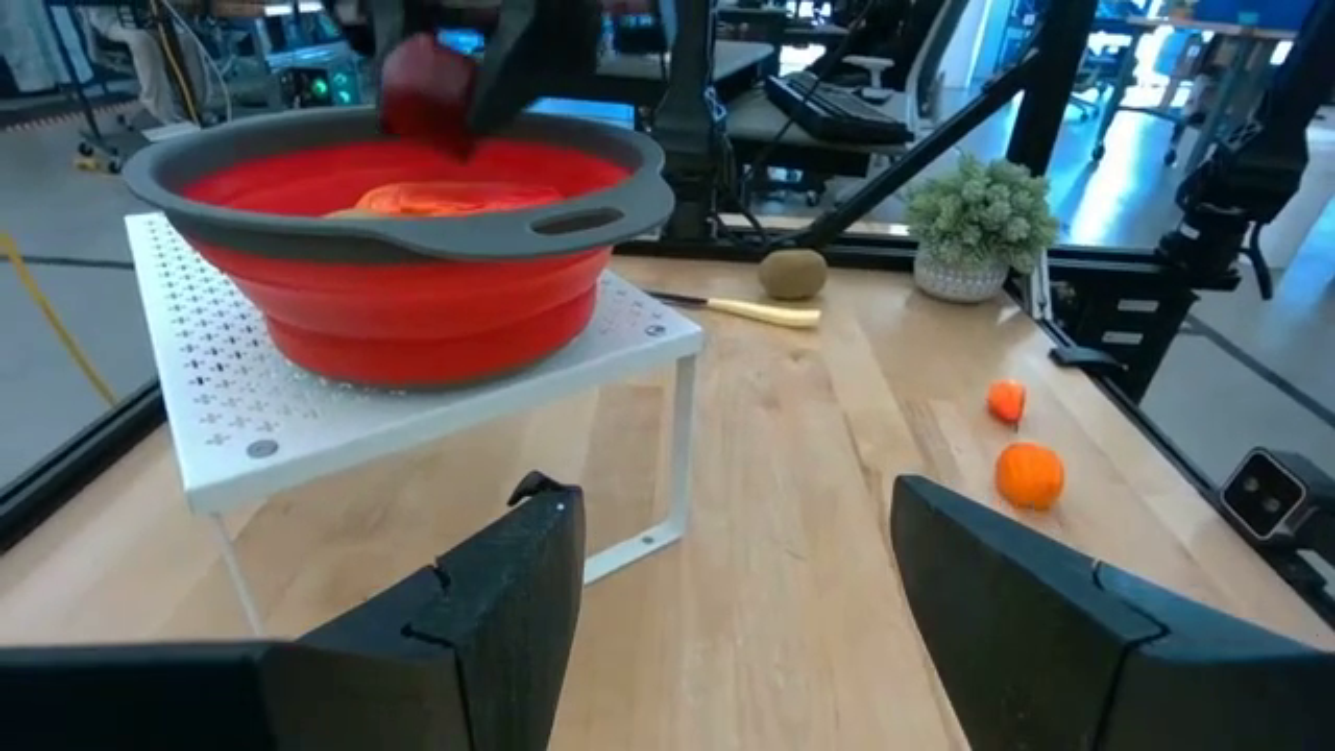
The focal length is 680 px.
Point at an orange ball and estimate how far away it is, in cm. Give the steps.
Position in the image: (1031, 476)
Edges: (1029, 443), (1029, 507)
Apparent size = 507 - 443 = 64 px
Actual size ≈ 4.2 cm
Distance from the camera = focal length × actual size / apparent size = 680 × 4.2 / 64 = 44.6 cm
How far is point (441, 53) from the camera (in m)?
0.294
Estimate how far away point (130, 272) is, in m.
2.681
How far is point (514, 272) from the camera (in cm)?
22.5
